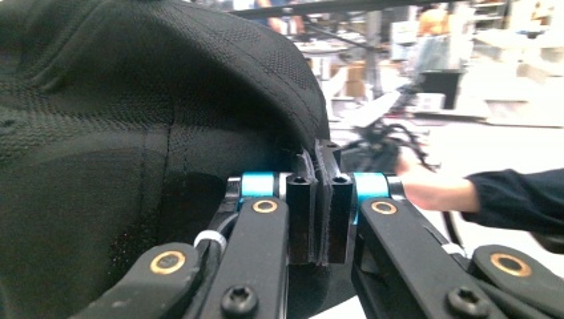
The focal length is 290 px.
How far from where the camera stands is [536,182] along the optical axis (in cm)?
41.2

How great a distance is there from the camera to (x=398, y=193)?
90 mm

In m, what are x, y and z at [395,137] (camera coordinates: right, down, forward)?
(0.171, -0.033, 0.434)

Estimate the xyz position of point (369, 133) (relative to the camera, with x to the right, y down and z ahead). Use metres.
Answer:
(0.133, -0.040, 0.443)

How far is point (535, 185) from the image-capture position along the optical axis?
0.410 m

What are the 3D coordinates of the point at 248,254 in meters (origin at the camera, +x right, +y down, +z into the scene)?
(-0.007, 0.020, 0.060)

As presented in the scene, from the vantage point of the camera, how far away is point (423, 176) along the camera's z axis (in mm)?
457

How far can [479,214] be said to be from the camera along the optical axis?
1.433 feet

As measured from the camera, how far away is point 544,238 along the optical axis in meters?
0.413

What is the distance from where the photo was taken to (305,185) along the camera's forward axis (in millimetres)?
88

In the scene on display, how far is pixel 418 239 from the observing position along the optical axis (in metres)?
0.064

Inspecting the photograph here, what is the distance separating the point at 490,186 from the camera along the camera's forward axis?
0.426 metres

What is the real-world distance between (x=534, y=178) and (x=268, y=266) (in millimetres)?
515
